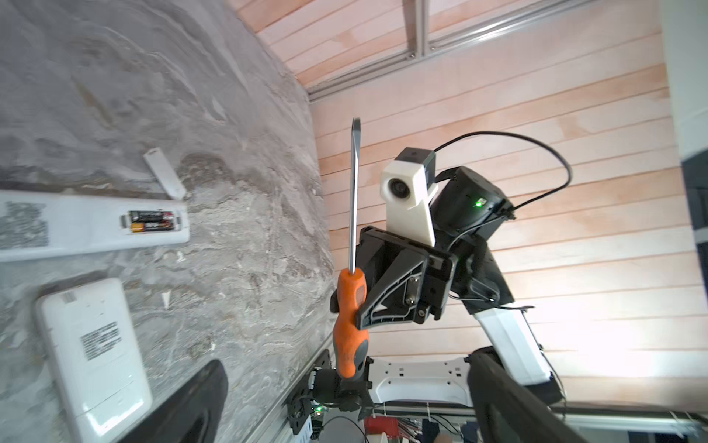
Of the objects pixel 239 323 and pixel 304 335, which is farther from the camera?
pixel 304 335

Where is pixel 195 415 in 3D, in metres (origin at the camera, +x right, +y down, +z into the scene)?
(-0.046, 0.053, 0.075)

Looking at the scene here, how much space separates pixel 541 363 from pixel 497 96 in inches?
26.54

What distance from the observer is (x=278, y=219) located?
0.538m

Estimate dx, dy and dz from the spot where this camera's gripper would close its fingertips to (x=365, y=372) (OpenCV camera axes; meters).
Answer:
(0.040, 0.223, 0.412)

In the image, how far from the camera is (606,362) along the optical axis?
664mm

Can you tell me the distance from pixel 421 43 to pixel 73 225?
0.806 metres

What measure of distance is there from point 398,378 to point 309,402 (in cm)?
19.4

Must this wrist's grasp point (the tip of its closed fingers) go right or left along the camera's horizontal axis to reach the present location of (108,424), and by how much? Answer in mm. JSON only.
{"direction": "left", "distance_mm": 206}

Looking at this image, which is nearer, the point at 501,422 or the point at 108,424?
the point at 501,422

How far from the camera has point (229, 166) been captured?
423 millimetres

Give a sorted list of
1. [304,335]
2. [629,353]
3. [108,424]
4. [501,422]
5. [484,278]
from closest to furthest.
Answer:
1. [501,422]
2. [108,424]
3. [484,278]
4. [304,335]
5. [629,353]

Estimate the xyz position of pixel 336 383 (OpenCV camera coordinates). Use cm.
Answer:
(-1.9, 30.0, 51.5)

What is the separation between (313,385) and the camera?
1.740 feet

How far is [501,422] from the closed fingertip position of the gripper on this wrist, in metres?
0.052

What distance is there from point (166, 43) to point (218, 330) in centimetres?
38.1

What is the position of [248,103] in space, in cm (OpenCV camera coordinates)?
(-19.7, -23.5, 49.9)

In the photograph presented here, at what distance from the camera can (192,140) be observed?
36.0 centimetres

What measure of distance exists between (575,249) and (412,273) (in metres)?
0.743

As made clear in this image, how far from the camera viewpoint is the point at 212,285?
0.355 metres

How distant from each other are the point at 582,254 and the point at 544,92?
431 millimetres

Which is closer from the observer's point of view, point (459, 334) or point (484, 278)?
point (484, 278)

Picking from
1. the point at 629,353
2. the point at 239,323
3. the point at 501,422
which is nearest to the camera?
the point at 501,422

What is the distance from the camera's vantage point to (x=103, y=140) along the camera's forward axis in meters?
0.256

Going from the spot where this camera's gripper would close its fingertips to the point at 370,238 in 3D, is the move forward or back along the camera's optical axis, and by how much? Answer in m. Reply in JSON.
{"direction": "forward", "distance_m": 0.154}

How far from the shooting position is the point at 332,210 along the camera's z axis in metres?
0.880

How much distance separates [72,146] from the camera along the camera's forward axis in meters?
0.232
